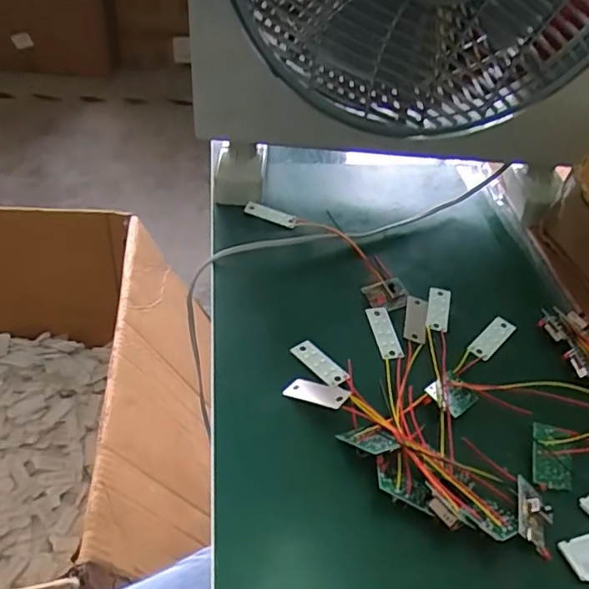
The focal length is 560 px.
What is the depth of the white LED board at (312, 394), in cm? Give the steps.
Edges: (288, 385), (346, 401)
True size: about 3.8 cm
Size in the image = sqrt((346 - 288)^2 + (401 - 385)^2) = 60 px
Distance = focal length * true size / size in the image = 560 * 3.8 / 60 = 35.5 cm
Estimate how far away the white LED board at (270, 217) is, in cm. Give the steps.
Edges: (245, 206), (296, 224)
True size: about 4.7 cm
Size in the image = sqrt((296 - 245)^2 + (224 - 206)^2) = 54 px
Distance = focal length * true size / size in the image = 560 * 4.7 / 54 = 48.7 cm
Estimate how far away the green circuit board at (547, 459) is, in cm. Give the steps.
Edges: (552, 425), (551, 490)
True size: about 3.8 cm
Size in the image = sqrt((552 - 551)^2 + (490 - 425)^2) = 65 px
Distance = focal length * true size / size in the image = 560 * 3.8 / 65 = 32.7 cm
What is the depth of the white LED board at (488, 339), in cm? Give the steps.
Edges: (508, 321), (475, 356)
True size: about 3.5 cm
Size in the image = sqrt((508 - 475)^2 + (356 - 321)^2) = 48 px
Distance = focal length * true size / size in the image = 560 * 3.5 / 48 = 40.8 cm
